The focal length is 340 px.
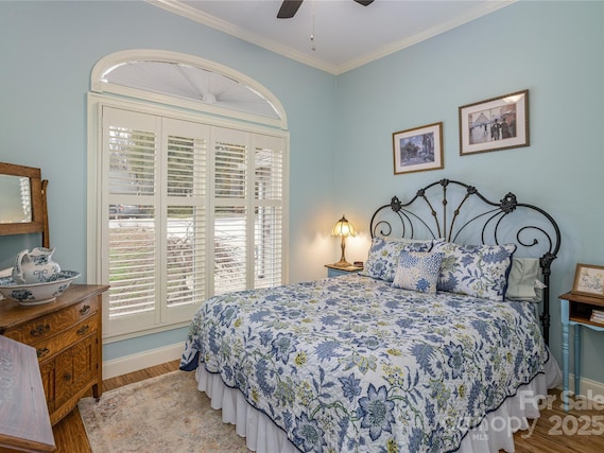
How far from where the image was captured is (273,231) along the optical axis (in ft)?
12.1

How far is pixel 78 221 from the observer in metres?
2.50

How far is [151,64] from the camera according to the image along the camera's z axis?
9.38 feet

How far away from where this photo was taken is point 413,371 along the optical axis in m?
1.40

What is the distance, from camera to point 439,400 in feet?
4.76

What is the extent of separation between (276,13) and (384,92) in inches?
56.9

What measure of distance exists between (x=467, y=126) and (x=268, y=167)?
1960mm

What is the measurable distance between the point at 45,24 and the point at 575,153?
394cm

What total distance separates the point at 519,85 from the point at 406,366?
260 centimetres

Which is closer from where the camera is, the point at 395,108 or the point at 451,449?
the point at 451,449

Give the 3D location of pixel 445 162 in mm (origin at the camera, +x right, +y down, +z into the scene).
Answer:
(1377, -614, 3304)

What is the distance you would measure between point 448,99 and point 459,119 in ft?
0.79

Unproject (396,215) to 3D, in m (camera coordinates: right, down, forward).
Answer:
(1.02, -0.12, 3.71)

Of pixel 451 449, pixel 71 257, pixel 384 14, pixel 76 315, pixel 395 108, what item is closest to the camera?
pixel 451 449

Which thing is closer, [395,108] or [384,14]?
[384,14]

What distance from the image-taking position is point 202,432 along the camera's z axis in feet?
6.61

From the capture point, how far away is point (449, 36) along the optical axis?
3.24 meters

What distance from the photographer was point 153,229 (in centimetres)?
283

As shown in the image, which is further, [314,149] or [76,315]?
[314,149]

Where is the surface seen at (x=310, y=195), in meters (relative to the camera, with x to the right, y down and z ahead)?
(0.10, -0.37, 4.09)

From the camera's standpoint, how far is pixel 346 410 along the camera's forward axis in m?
1.31

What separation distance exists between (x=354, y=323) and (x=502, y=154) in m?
2.09

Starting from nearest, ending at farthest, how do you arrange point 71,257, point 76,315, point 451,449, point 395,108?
point 451,449, point 76,315, point 71,257, point 395,108
